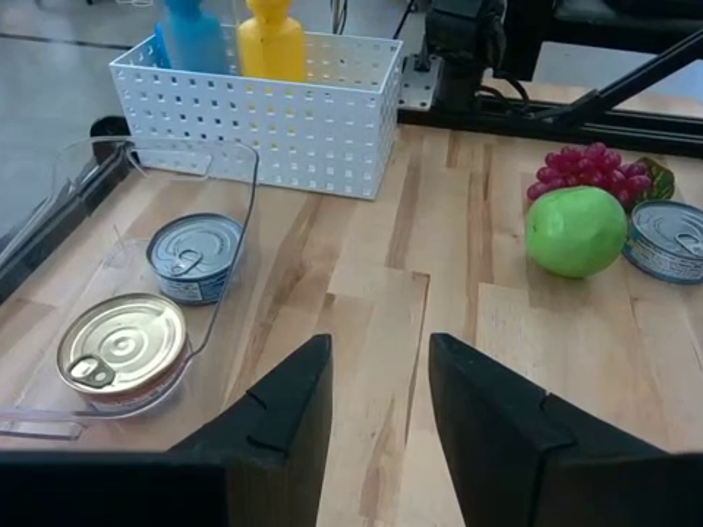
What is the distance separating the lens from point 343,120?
1.505 ft

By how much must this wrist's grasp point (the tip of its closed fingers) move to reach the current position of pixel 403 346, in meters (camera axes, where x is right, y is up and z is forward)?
(0.034, -0.046, 0.271)

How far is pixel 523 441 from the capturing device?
64 mm

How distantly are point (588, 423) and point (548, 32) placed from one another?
0.96 m

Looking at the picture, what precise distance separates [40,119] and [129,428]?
106.96 inches

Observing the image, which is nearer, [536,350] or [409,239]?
[536,350]

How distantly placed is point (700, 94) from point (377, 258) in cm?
61.7

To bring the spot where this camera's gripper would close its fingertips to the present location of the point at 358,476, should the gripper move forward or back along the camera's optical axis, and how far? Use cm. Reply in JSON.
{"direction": "forward", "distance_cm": 19.5}

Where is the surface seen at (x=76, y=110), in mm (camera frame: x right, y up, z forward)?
(-1484, 826, 2512)

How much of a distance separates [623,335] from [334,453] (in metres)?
0.26

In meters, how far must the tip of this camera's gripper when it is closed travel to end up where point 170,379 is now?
0.25

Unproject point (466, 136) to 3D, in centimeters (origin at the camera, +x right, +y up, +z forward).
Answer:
(14.9, 16.6, 62.4)

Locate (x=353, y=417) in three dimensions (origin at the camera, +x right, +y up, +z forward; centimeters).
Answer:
(0.1, -10.9, 33.4)

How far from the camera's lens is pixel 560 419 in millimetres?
66

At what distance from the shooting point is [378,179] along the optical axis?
52.6 centimetres

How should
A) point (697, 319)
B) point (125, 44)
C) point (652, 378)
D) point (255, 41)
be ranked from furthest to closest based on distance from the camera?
point (125, 44)
point (255, 41)
point (697, 319)
point (652, 378)

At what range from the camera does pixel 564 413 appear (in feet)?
0.22

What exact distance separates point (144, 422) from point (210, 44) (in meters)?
0.39

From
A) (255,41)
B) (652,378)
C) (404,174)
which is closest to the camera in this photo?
(652,378)

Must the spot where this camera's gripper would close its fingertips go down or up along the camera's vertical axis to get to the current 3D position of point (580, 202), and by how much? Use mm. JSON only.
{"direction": "up", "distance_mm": 71}

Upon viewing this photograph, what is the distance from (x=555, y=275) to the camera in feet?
1.45

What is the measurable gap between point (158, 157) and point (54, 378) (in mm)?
282

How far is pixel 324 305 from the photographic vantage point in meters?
0.41

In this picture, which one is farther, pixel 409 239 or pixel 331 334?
pixel 409 239

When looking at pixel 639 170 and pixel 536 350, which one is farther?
pixel 639 170

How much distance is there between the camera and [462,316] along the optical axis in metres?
0.40

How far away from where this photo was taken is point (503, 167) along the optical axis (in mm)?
573
